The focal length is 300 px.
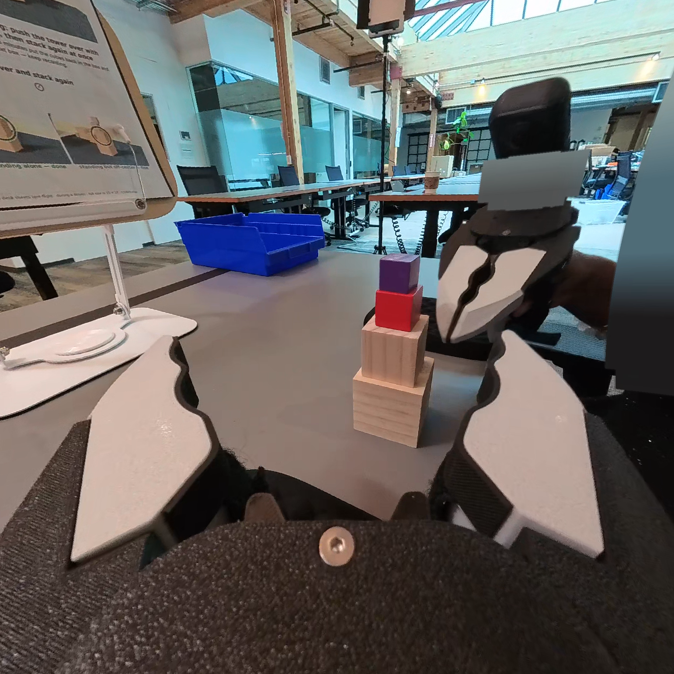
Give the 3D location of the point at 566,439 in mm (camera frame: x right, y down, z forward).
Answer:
(56, 25, 71)

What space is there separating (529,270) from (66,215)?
421 mm

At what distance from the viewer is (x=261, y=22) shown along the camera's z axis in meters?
5.024

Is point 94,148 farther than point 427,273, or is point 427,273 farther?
point 427,273

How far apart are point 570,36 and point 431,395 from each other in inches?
310.17

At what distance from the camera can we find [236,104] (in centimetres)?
499.4

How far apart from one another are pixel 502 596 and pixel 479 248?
0.248 m

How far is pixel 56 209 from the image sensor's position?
29.2 cm

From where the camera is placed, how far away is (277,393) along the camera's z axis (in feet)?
0.932

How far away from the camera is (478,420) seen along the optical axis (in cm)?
7.7

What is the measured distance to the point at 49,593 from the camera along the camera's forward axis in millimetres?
48

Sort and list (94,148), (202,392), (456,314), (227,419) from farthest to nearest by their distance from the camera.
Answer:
(94,148)
(202,392)
(227,419)
(456,314)

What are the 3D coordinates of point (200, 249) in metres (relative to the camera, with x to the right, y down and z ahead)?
(-0.323, -0.208, 0.710)

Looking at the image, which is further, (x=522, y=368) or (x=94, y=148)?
(x=94, y=148)

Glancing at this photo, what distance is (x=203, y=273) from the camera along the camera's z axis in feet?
2.238

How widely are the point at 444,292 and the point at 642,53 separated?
8179 millimetres

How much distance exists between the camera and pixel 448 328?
210 millimetres
